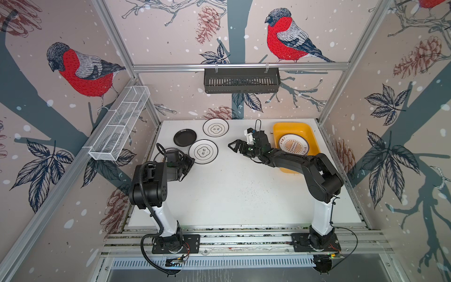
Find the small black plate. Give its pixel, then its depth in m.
(184, 137), 1.127 m
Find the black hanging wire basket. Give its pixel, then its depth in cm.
(257, 82), 106.6 cm
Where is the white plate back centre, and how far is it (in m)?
(213, 127), 1.184 m
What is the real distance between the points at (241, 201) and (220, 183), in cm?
14.1
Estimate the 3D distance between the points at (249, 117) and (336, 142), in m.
0.586
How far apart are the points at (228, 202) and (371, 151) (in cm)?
73.0
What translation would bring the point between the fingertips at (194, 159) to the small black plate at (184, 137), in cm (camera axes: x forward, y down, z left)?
11.3, -13.0, 8.5
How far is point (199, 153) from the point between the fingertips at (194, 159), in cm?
5.2
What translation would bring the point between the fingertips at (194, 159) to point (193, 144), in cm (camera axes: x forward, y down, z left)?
5.5, -8.8, 1.5
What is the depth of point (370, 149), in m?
0.813
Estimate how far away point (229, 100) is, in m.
1.146
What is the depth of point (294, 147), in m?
1.032
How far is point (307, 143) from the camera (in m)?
1.037
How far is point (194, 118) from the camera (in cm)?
125.0
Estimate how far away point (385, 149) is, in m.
0.729
